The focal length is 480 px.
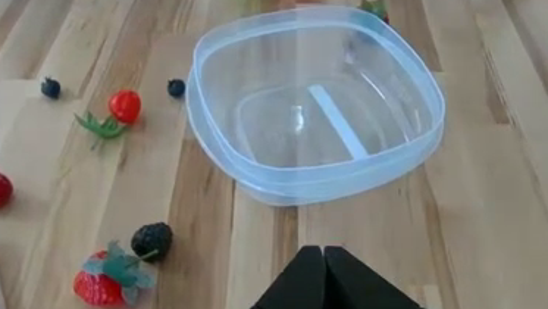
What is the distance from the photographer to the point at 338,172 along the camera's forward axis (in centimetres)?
31.3

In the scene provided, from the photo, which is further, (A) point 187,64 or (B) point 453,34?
(B) point 453,34

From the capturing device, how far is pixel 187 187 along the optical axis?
1.118 ft

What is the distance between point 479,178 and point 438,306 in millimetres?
114

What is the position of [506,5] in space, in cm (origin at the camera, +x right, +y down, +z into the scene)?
(24.8, -15.9, 51.0)

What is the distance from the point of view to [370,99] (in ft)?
1.336

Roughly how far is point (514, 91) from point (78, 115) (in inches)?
14.60

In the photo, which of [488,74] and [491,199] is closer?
[491,199]

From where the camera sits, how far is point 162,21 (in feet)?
1.564

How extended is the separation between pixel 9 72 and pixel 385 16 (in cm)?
35.5

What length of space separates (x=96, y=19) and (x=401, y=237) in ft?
1.170

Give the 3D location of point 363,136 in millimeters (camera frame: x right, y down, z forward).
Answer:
(71, -14, 376)

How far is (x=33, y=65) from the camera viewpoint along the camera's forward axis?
1.404ft

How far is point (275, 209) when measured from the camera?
329 millimetres

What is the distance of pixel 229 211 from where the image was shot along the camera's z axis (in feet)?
1.074

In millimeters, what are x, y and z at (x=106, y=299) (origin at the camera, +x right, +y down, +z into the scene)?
(-96, 84, 271)

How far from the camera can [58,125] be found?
0.379 m

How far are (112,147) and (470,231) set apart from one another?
26.7cm

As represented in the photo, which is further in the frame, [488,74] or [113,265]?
[488,74]

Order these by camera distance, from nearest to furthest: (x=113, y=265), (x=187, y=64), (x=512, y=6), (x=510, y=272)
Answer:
1. (x=113, y=265)
2. (x=510, y=272)
3. (x=187, y=64)
4. (x=512, y=6)

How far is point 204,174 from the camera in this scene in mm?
349

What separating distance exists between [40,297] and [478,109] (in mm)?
357

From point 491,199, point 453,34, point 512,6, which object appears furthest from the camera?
point 512,6
